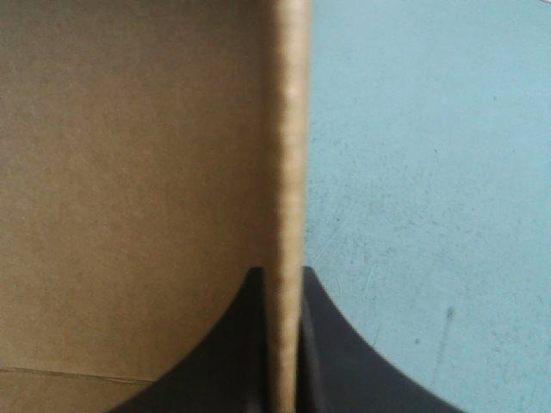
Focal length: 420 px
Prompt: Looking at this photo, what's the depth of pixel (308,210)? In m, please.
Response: 0.384 meters

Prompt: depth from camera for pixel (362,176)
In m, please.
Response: 0.396 meters

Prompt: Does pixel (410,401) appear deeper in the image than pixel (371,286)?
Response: No

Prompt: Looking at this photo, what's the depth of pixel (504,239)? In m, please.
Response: 0.384 meters

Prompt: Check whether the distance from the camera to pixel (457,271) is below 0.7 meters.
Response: Yes

